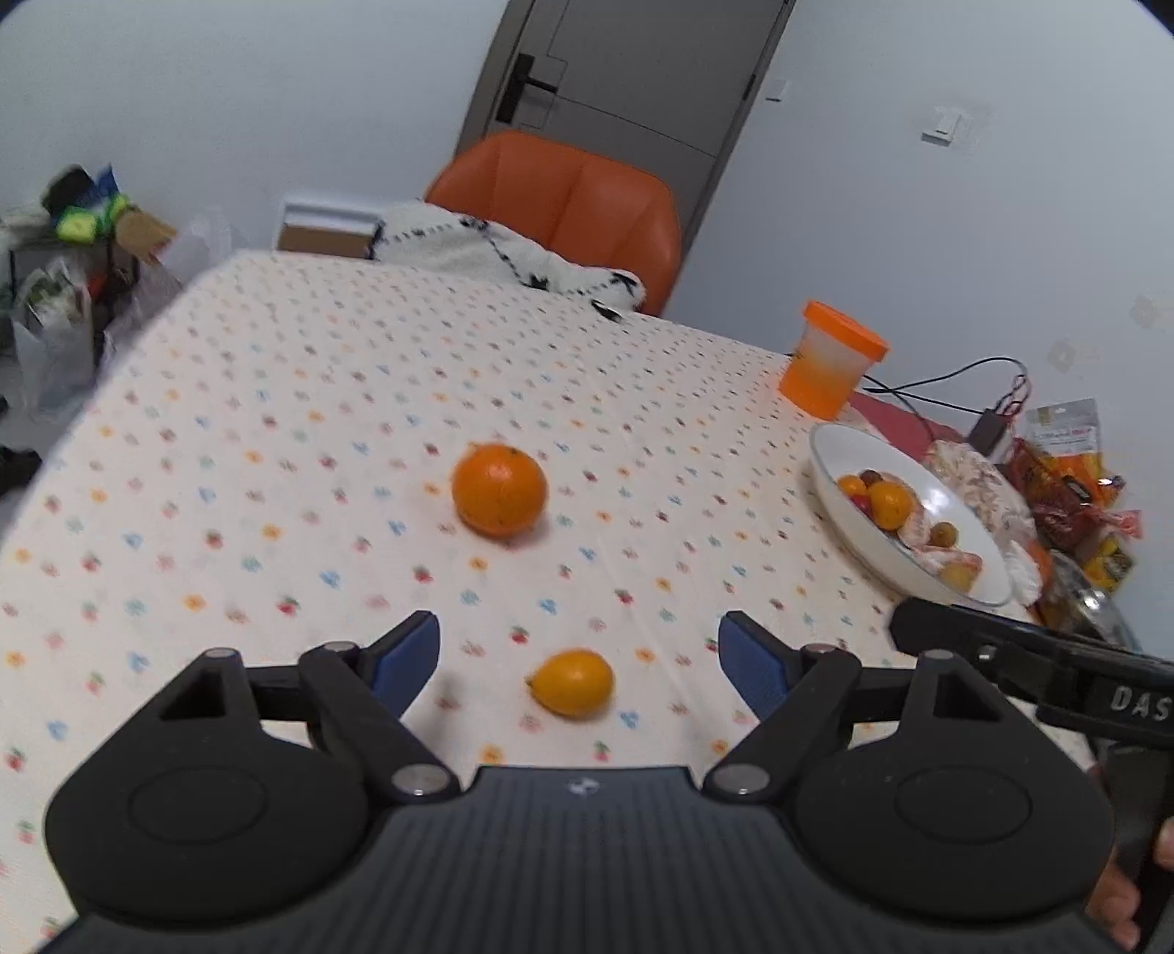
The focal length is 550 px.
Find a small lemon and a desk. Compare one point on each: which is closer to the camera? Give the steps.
Small lemon: pixel (569, 683), depth ≈ 17.6 cm
Desk: pixel (293, 412), depth ≈ 25.9 cm
Comparison: 17.6 < 25.9
Answer: small lemon
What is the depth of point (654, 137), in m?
1.499
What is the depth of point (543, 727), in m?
0.176
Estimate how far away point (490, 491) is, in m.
0.226
